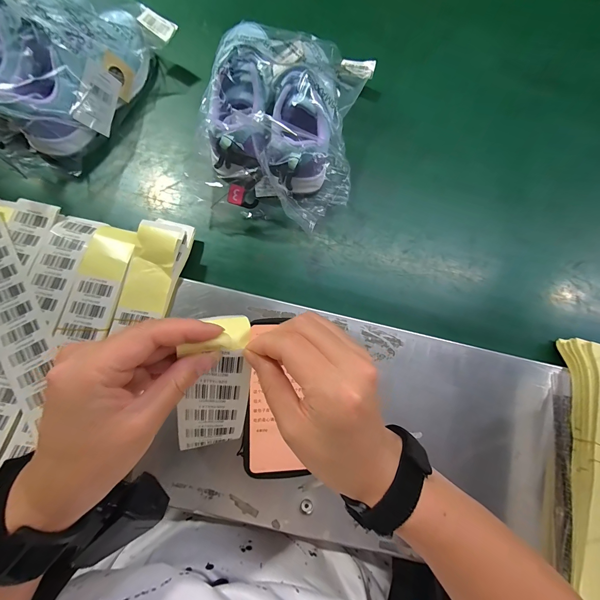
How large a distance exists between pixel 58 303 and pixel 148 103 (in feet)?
1.076

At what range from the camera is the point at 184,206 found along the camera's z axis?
405mm

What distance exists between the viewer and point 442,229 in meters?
0.438

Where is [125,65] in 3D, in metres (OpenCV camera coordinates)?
(-0.247, -0.332, 0.408)

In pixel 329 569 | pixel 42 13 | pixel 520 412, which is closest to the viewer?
pixel 329 569

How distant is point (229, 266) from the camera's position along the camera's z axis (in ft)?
1.303

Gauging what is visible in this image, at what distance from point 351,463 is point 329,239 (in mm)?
301

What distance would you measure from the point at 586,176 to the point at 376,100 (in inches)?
14.87

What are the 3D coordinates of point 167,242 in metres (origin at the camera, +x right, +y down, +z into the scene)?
(-0.157, -0.069, 0.342)

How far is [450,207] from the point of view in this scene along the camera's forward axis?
0.449m

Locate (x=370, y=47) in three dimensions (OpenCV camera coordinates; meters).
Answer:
(0.121, -0.432, 0.492)

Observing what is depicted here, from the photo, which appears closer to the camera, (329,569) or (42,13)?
(329,569)

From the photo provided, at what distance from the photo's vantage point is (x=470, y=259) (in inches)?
16.54

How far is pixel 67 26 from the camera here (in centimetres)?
36.7

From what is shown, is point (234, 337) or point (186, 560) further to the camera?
point (186, 560)

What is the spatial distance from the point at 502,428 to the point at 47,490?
0.648 meters

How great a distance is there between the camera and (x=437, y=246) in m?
0.427

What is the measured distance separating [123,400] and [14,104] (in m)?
0.411

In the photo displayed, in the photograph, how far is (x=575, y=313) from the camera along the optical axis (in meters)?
0.414

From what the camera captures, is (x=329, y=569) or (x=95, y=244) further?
(x=95, y=244)

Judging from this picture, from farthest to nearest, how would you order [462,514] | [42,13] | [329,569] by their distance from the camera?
1. [42,13]
2. [329,569]
3. [462,514]

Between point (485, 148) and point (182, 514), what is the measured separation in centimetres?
68.0

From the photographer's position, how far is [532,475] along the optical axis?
1.492 ft
